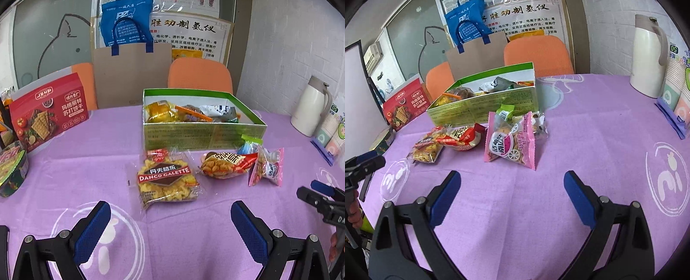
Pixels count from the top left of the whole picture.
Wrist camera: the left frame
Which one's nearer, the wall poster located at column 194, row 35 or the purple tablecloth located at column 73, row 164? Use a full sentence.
Between the wall poster located at column 194, row 35 and the purple tablecloth located at column 73, row 164, the one closer to the camera is the purple tablecloth.

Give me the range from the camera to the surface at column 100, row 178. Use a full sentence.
The surface at column 100, row 178 appears at a camera distance of 23.5 cm.

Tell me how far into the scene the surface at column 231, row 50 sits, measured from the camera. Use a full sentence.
Looking through the camera, the surface at column 231, row 50 is about 91.6 cm away.

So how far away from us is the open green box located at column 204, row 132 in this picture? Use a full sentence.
Relative to the camera, the open green box located at column 204, row 132 sits at a depth of 28.5 cm.

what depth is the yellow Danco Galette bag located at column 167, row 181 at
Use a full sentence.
The range from the camera to the yellow Danco Galette bag located at column 167, row 181 is 20.6 cm.

